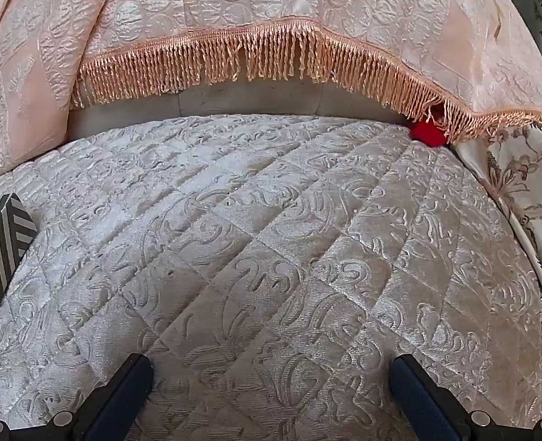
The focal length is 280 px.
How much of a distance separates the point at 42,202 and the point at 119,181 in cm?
8.1

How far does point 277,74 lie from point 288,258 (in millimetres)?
180

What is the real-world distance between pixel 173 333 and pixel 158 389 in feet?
0.084

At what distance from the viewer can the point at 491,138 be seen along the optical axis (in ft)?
0.814

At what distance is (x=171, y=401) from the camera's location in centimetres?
8.8

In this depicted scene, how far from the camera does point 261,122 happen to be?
10.13 inches

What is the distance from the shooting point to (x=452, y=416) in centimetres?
5.4

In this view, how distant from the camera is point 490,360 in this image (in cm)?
9.9

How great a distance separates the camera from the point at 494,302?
127 millimetres

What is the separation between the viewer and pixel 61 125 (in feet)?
0.780

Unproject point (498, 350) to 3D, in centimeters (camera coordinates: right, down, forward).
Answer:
(12.4, 6.1, 10.4)

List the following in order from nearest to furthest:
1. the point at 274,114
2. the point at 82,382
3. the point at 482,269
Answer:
the point at 82,382 < the point at 482,269 < the point at 274,114

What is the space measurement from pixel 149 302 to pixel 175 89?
205 mm

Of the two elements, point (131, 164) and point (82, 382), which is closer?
point (82, 382)

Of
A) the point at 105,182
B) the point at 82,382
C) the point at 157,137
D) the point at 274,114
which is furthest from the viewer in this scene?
the point at 274,114

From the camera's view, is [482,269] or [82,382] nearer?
[82,382]

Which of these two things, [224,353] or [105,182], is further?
[105,182]

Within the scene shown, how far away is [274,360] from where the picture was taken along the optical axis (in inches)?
4.04

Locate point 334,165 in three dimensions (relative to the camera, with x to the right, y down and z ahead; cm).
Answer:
(4.6, -4.1, 20.3)

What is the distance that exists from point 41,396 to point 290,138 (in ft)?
0.807

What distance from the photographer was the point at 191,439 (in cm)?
7.8

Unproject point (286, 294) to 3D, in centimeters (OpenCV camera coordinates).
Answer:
(0.7, 3.4, 12.5)

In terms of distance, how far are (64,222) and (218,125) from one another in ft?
0.516
